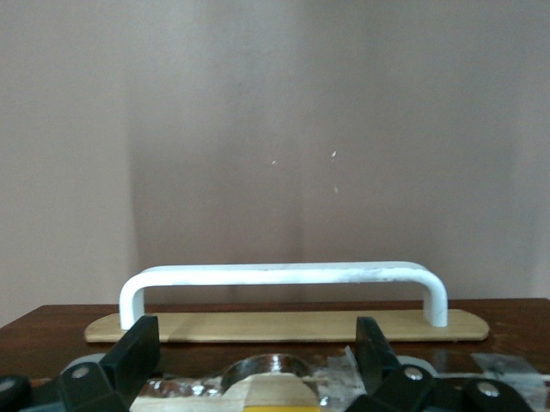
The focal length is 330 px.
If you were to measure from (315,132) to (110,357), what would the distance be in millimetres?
242

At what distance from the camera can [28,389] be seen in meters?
0.10

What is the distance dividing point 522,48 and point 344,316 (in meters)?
0.27

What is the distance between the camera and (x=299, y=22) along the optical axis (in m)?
0.29

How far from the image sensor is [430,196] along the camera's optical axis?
307mm

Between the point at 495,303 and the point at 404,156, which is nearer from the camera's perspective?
the point at 495,303

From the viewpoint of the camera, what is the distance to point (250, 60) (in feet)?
0.97

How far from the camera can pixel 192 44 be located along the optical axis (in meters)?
0.30

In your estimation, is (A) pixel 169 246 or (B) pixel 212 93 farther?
(A) pixel 169 246

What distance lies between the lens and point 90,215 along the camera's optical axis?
32.9cm

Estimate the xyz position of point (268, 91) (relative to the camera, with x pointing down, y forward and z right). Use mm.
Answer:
(-107, 300, -8)

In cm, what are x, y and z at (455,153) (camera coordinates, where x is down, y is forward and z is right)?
(-5.1, 29.9, 16.0)

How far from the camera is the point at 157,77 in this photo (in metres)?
0.30

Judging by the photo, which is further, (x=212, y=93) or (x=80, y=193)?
(x=80, y=193)

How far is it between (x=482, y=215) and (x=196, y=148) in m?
0.27

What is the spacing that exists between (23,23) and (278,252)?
1.030 ft

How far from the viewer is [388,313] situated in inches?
8.50

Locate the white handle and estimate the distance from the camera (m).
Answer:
[284,275], 0.206 m
